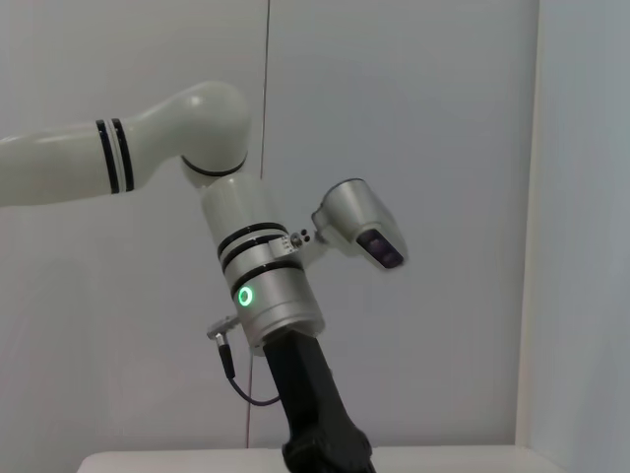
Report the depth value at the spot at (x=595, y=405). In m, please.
It's about 0.68 metres away.
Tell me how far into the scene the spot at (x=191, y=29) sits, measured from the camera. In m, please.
I'd estimate 0.73 metres.
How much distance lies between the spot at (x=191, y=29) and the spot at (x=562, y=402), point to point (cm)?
That's roughly 64 centimetres.
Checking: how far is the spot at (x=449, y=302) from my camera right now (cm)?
The depth is 81 centimetres.
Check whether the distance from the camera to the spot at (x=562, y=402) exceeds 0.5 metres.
Yes
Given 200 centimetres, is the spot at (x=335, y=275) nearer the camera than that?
Yes
